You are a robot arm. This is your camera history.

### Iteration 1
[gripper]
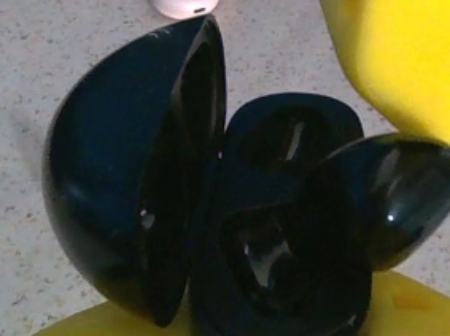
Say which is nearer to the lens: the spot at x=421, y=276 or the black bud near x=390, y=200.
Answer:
black bud near x=390, y=200
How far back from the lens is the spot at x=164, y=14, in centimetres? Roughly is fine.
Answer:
42

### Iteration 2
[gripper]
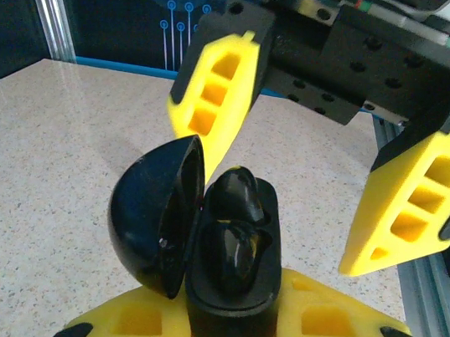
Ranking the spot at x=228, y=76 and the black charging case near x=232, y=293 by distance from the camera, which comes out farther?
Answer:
spot at x=228, y=76
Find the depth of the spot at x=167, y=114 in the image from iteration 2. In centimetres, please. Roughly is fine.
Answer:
56
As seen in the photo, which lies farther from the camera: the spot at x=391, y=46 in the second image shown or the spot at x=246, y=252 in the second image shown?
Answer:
spot at x=391, y=46 in the second image shown
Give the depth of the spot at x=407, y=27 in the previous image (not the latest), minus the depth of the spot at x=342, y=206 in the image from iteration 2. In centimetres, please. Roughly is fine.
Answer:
-33
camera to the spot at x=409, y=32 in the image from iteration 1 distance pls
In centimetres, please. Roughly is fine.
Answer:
7
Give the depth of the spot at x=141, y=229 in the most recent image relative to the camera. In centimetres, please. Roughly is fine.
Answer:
6
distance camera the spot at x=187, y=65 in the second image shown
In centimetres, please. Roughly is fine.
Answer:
13
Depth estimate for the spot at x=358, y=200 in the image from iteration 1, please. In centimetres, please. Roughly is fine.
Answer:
6
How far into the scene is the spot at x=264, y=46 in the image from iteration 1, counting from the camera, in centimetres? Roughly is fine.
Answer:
41
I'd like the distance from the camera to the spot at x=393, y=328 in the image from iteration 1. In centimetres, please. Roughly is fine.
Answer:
7
